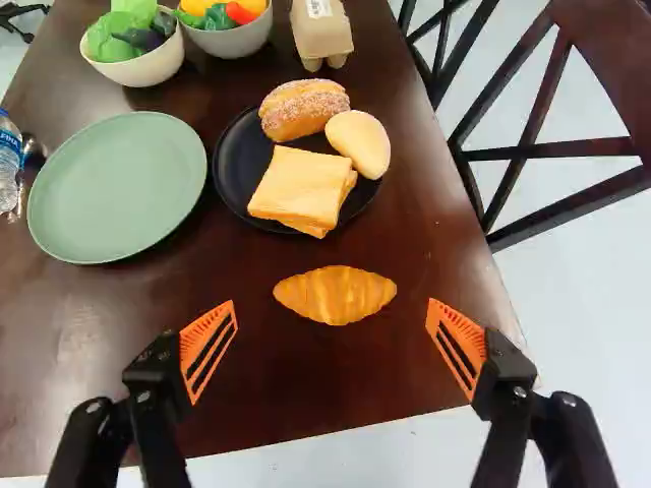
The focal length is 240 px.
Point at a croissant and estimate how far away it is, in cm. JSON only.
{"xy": [336, 295], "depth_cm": 26.2}
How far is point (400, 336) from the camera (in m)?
0.290
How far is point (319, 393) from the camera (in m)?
0.269
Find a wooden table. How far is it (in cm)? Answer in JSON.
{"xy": [306, 408], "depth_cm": 26.4}
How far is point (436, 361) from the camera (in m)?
0.280
